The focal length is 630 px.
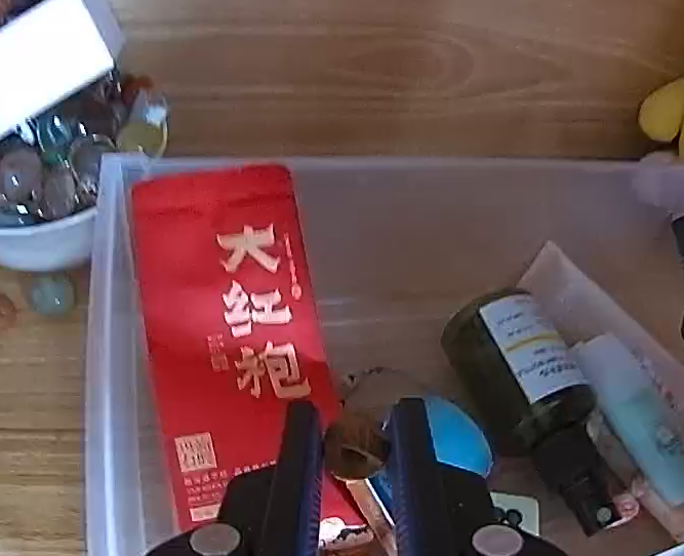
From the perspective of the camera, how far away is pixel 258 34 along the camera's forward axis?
0.924 feet

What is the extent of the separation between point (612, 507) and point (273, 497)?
0.150 metres

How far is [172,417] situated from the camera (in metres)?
0.175

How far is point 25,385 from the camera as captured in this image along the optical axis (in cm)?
21.9

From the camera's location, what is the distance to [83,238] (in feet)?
0.719

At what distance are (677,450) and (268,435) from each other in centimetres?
14.5

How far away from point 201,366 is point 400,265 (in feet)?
0.338

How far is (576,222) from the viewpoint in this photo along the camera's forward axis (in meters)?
0.265

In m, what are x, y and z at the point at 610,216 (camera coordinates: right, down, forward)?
(0.122, -0.027, 0.268)

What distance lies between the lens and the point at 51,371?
22.6cm

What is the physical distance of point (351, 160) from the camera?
0.216m

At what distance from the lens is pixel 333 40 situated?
0.962 ft

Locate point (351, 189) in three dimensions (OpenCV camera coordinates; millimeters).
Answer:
(3, -32, 223)

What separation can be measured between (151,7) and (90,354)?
0.184 m

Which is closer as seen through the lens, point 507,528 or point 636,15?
point 507,528

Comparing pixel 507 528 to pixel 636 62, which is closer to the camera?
pixel 507 528

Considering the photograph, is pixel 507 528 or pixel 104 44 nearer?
pixel 507 528
